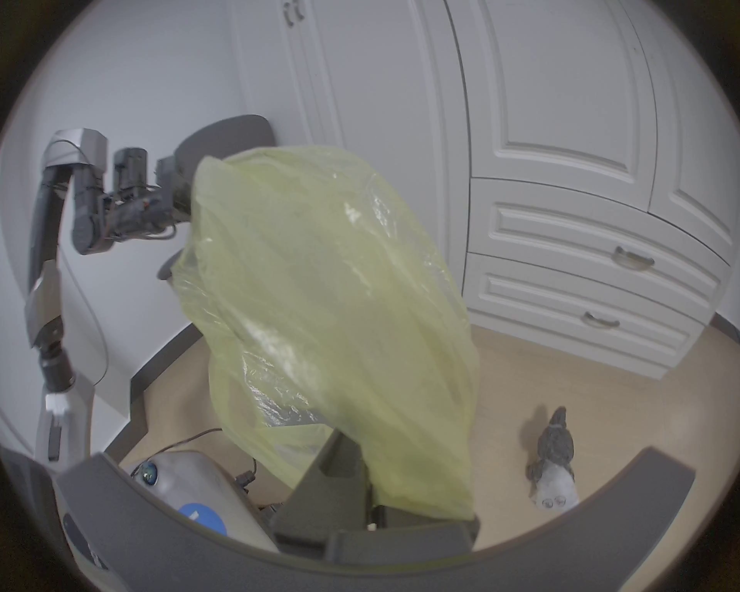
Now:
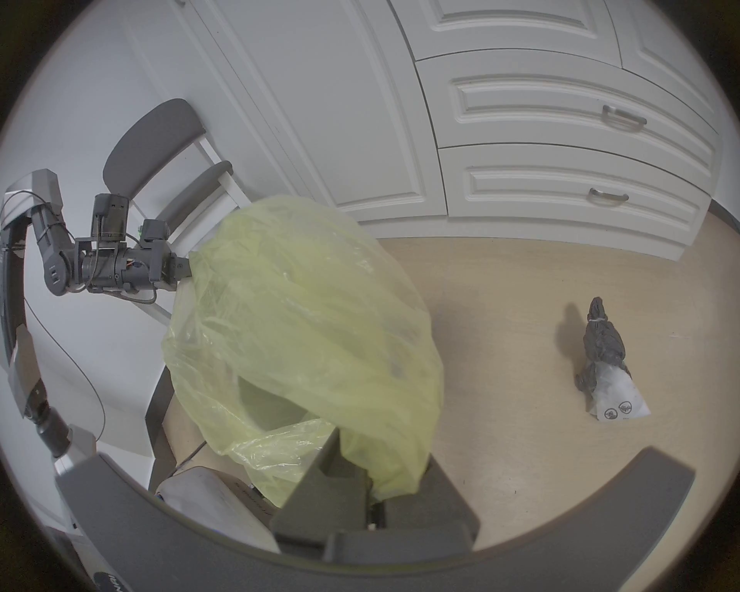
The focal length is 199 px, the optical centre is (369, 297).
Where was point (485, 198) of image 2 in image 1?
[495, 300]
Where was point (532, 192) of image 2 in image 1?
[535, 304]
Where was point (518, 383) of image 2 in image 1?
[478, 460]
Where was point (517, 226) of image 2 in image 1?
[516, 327]
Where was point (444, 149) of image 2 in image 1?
[472, 254]
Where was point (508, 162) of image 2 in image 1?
[521, 277]
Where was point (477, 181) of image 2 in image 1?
[492, 285]
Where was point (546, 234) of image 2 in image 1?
[539, 339]
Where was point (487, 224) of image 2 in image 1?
[491, 319]
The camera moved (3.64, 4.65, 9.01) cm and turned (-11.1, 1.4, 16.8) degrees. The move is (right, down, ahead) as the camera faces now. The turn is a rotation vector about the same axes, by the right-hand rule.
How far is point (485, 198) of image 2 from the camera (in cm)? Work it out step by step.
In image 1: (495, 300)
Lens distortion: too large to triangulate
Depth by eye ≈ 40.4 cm
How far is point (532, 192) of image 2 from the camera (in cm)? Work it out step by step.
In image 1: (535, 304)
Lens distortion: too large to triangulate
Depth by eye ≈ 33.6 cm
